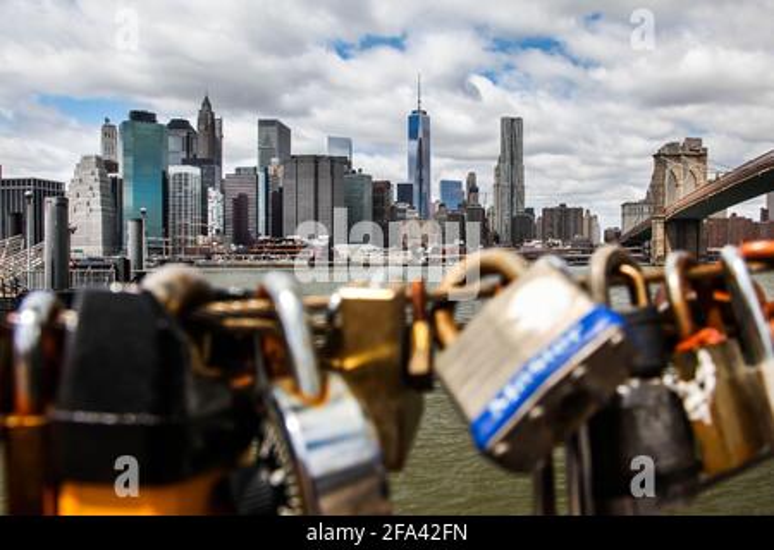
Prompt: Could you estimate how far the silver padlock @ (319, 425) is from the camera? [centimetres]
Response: 31.8 cm

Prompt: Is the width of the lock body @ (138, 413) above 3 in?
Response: No

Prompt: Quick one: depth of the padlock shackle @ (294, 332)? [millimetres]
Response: 329 mm

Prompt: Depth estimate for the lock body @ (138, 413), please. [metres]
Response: 0.312 m

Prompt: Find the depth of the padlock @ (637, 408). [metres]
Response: 0.365 m

